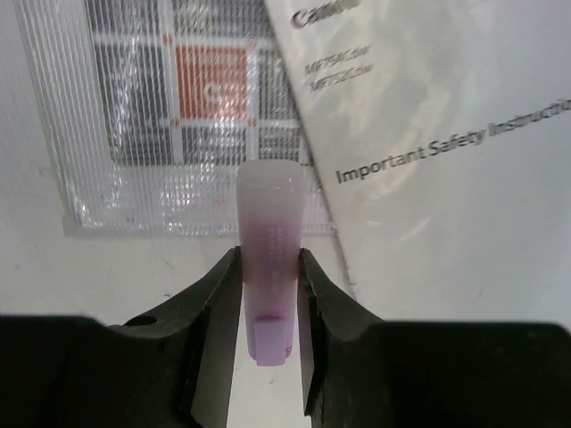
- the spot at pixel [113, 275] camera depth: 21 centimeters.
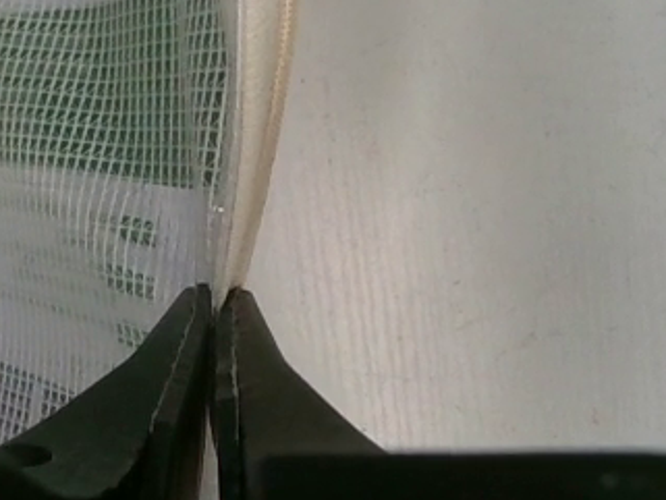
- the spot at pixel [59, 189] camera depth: 21 centimeters.
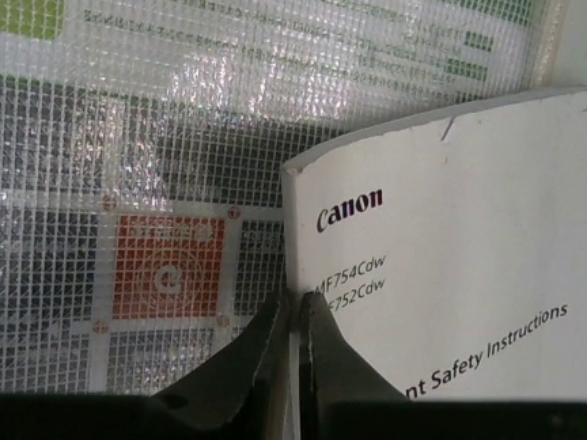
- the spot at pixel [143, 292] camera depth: 17 centimeters.
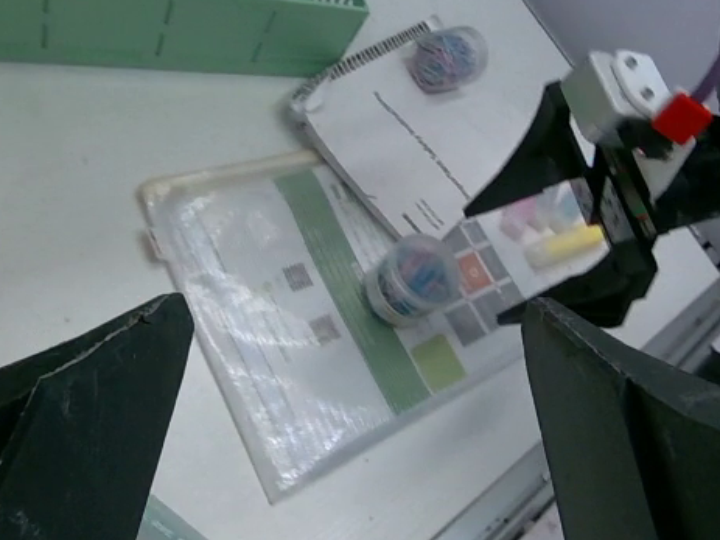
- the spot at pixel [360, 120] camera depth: 54 centimeters.
